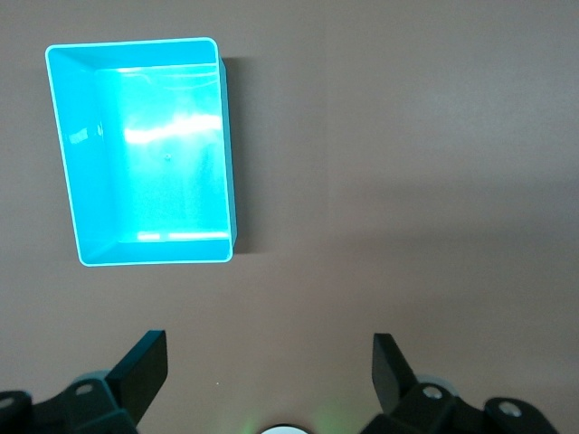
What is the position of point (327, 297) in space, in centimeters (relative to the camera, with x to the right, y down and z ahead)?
(6.6, 14.2, 65.2)

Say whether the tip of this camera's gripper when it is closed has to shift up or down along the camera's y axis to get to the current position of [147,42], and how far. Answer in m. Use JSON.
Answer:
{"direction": "up", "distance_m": 0.305}

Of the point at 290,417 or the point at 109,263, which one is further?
the point at 290,417

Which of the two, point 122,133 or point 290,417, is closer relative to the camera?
point 122,133

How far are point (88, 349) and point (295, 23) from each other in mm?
706

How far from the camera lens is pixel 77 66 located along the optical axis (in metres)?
0.54

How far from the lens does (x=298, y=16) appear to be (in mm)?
558

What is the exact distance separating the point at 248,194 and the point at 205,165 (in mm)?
89

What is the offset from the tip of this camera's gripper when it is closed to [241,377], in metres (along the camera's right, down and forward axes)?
(-0.091, 0.246, 0.523)

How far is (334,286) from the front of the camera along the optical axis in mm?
648

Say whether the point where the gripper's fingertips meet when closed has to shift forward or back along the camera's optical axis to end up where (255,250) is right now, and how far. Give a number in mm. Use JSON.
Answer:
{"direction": "forward", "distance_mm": 472}

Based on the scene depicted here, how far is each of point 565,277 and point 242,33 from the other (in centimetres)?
71.7

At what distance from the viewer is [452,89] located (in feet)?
1.90

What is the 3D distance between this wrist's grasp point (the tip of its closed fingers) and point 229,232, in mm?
381

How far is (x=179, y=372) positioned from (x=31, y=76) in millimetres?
589

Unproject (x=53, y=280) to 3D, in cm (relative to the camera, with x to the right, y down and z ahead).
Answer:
(-44.6, 11.2, 65.0)

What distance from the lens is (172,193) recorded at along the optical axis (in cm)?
61.7

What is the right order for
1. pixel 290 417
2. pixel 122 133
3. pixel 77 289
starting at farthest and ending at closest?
pixel 290 417, pixel 77 289, pixel 122 133

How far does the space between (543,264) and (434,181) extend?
261 millimetres

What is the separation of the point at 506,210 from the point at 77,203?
0.71 metres

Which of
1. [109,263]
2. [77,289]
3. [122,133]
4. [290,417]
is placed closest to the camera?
[109,263]

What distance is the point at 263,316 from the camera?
0.66 meters

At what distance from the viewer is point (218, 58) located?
46.9cm

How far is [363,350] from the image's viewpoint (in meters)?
0.67

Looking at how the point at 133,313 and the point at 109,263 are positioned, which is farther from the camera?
the point at 133,313

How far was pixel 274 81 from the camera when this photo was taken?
0.58m

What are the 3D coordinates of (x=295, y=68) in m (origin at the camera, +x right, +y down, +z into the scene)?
(0.005, -0.251, 0.573)
